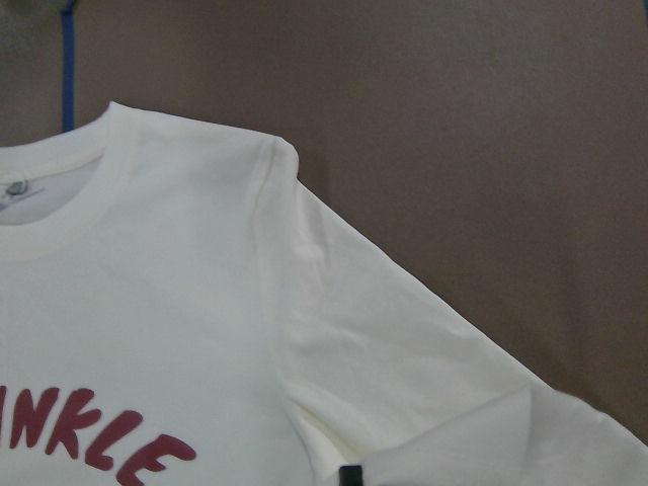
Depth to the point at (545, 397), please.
22.5 centimetres
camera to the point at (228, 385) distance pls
29.3 centimetres
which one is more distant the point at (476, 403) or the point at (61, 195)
the point at (61, 195)
